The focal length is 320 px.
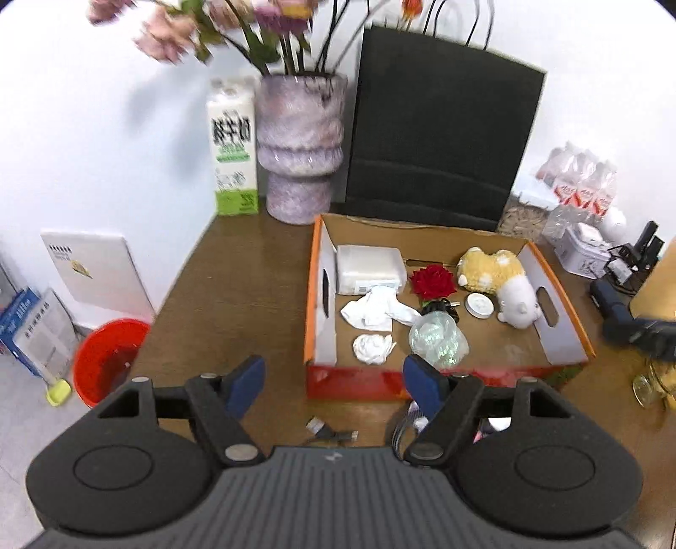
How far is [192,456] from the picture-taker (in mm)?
54

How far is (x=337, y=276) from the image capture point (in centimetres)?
39.9

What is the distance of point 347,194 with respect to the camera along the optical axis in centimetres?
46.3

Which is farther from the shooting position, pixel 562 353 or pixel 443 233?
pixel 443 233

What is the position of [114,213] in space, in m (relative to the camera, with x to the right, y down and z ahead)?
(-0.561, -0.176, 0.644)

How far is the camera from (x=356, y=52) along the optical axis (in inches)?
15.23

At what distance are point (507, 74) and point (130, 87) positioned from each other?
65.4 centimetres

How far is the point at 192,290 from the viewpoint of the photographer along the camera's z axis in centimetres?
38.8

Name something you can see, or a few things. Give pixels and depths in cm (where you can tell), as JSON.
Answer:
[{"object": "open cardboard box", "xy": [562, 338], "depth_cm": 32.4}, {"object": "black paper bag", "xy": [440, 139], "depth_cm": 39.0}, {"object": "small cable", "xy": [332, 433]}, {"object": "round tin", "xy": [478, 305], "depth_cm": 39.4}, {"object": "purple vase", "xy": [298, 144], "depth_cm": 39.8}, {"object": "milk carton", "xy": [233, 148], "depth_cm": 43.5}]

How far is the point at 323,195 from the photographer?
48.8 centimetres

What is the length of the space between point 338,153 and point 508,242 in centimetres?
29.0

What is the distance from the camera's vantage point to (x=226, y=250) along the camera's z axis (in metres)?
0.45

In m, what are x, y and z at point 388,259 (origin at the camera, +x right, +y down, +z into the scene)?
(0.068, -0.030, 0.399)

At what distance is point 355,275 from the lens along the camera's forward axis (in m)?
0.38

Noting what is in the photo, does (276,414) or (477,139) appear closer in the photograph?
(276,414)

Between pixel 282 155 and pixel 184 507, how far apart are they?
17.18 inches

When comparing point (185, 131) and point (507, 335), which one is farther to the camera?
point (185, 131)

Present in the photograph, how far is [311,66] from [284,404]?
0.41 meters
